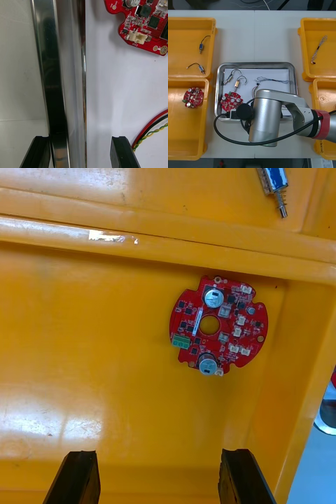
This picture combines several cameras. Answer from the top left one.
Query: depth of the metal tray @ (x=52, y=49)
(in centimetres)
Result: 6.3
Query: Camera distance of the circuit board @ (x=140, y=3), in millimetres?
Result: 74
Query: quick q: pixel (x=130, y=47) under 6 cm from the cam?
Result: No.
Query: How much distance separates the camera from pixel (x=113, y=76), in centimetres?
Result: 10.2
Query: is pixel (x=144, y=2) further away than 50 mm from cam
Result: Yes.
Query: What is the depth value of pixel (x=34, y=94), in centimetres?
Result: 10.7
